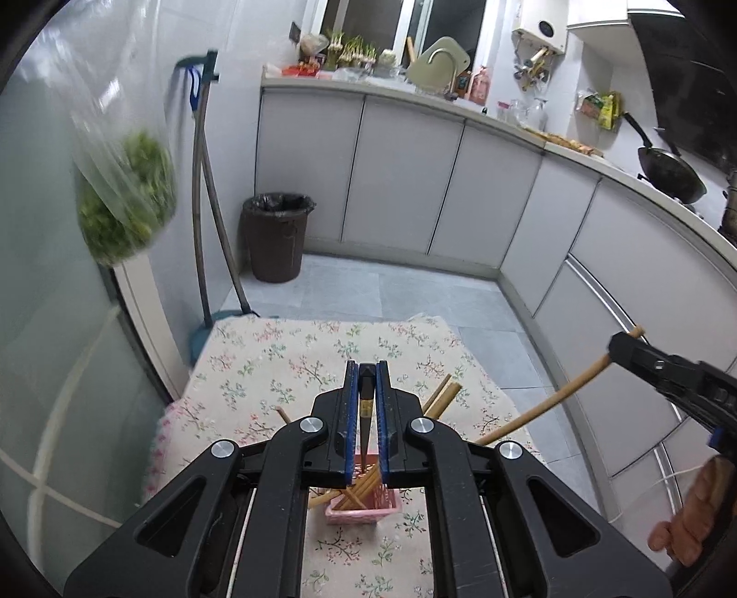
From the viewpoint of this photo, the brown bin near x=275, y=235 is 95.5 cm away.
A straight line from the brown bin near x=275, y=235 to the pink slotted holder near x=369, y=511 would be 91.4 cm long.
From where the picture was taken, the floral cloth near x=277, y=359 is about 47.4 cm away.
